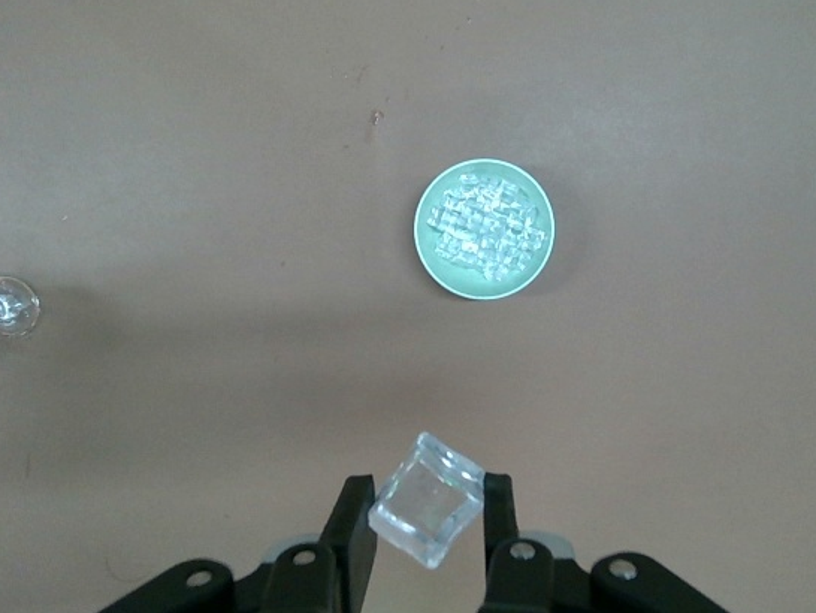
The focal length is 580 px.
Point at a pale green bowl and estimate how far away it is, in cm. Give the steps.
Location: (456, 278)
Opposite edges: (484, 159), (484, 299)
Apparent size = 299 - 159 = 140 px
Physical size: about 13.6 cm
Distance = focal length * physical size / apparent size = 580 * 13.6 / 140 = 56.3 cm
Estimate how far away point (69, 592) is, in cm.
69.7
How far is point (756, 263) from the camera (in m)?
0.600
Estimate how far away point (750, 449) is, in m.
0.631
